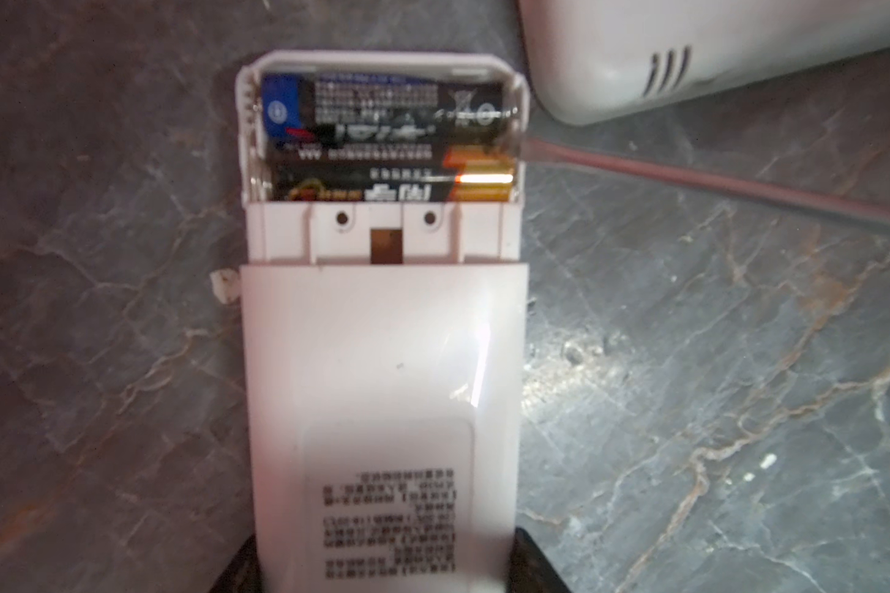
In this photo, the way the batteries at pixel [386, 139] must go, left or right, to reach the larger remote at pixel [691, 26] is right.
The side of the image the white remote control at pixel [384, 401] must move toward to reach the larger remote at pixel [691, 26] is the right.
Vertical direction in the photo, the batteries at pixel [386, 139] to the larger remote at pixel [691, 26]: up.
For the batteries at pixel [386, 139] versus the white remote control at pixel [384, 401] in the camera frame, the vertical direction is up.
